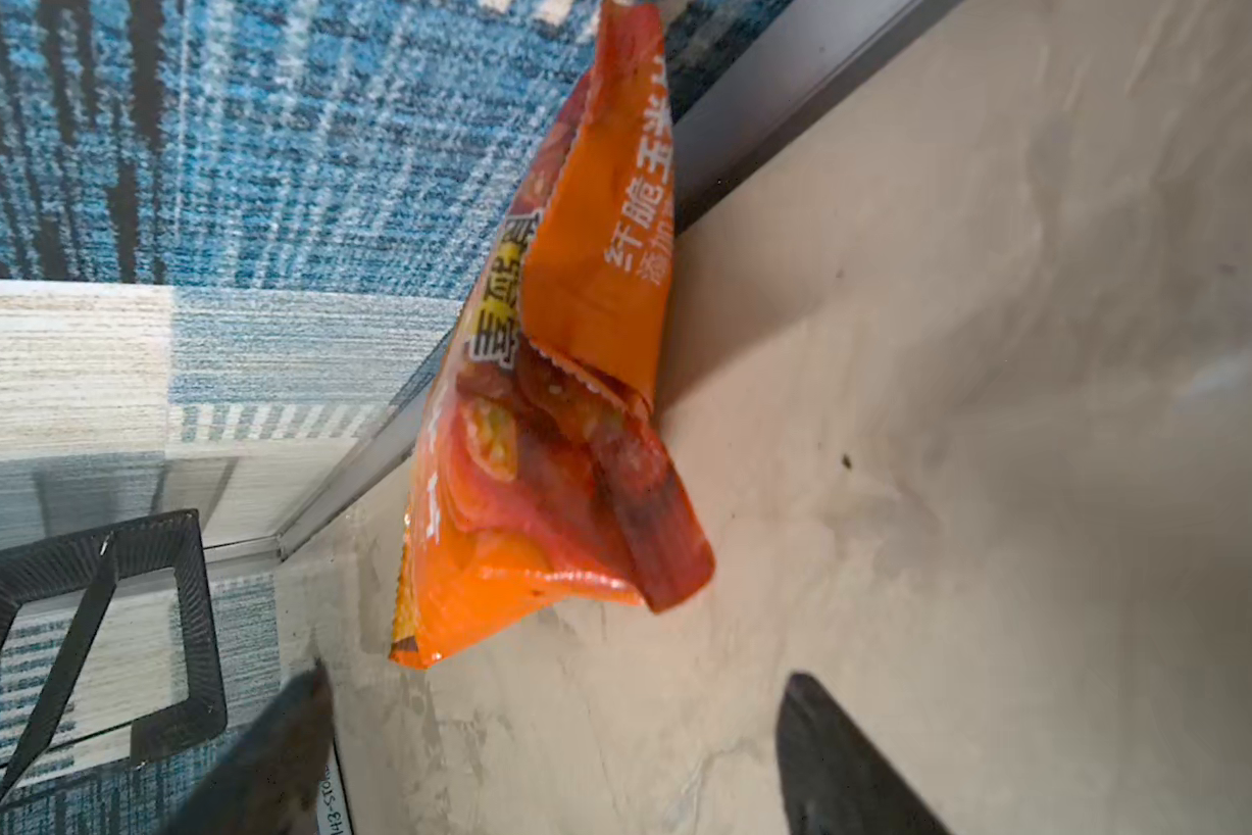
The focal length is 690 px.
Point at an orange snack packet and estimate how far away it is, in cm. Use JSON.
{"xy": [552, 506], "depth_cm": 12.0}
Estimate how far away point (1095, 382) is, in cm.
9.3
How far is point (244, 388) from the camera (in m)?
0.335
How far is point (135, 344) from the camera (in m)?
0.271
